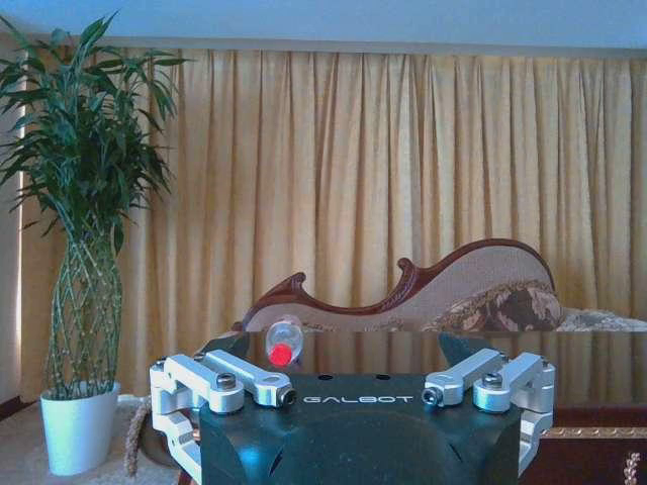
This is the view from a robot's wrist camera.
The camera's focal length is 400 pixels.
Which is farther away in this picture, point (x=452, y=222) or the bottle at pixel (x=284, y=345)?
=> point (x=452, y=222)
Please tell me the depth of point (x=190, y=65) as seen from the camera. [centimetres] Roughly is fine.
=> 259
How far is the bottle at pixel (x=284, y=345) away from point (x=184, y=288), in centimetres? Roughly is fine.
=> 215
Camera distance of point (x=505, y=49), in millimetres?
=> 2640
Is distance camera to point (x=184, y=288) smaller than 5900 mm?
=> yes
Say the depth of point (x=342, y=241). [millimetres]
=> 2637
